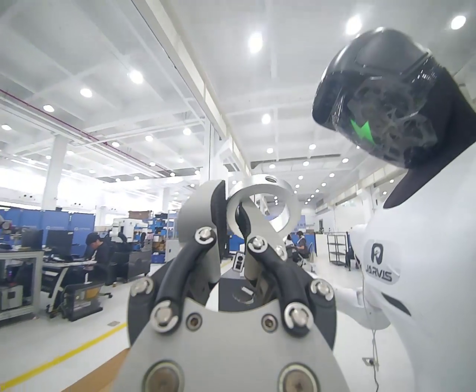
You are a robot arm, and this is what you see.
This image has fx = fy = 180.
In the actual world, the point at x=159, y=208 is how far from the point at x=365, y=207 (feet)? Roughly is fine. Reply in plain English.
Close to 27 feet.

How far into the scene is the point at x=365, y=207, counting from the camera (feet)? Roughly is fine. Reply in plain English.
Depth: 23 feet.

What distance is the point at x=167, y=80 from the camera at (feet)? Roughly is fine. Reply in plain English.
Looks like 12 feet.

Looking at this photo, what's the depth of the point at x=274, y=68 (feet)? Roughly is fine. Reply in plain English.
Maybe 11 feet.

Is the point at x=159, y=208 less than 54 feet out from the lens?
Yes

